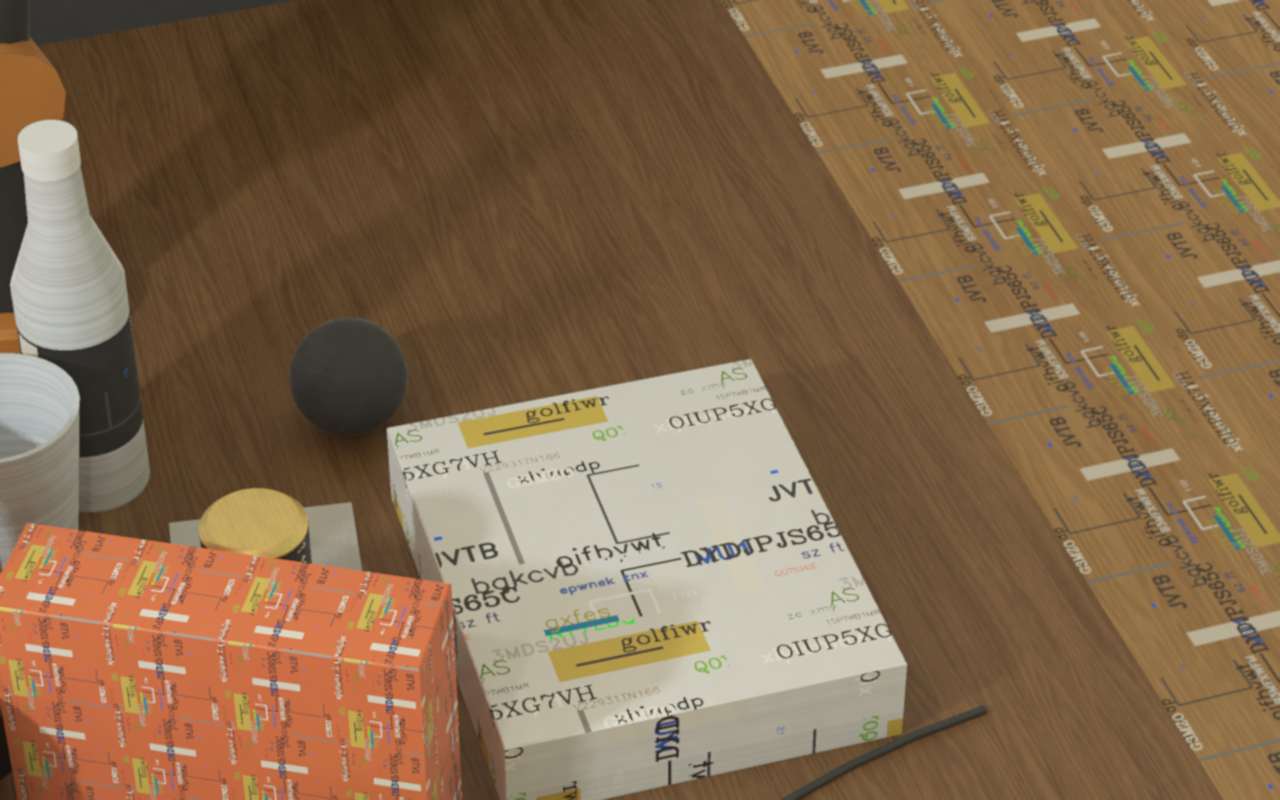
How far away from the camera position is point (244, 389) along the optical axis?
1869 mm

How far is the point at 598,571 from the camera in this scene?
1678 mm

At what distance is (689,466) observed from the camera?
174.0cm

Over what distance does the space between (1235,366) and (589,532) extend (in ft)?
5.429

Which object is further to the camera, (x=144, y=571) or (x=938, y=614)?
(x=938, y=614)

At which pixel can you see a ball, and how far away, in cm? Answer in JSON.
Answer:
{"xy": [348, 377], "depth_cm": 179.2}

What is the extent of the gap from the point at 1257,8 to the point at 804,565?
220.0 cm

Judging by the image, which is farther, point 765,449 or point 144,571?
point 765,449

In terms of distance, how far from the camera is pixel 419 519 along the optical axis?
1.712 meters

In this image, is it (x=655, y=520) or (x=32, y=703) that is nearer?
(x=32, y=703)

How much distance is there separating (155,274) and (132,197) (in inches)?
3.17

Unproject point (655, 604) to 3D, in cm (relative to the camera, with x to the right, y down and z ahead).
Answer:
(0.8, 10.4, 165.9)

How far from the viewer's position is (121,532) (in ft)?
5.827

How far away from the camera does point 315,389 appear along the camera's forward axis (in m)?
1.797

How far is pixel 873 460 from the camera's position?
1.822 metres

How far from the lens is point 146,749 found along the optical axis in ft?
5.096

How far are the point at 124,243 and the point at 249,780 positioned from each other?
520 mm

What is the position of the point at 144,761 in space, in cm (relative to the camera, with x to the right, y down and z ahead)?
(-23.7, 17.3, 155.9)
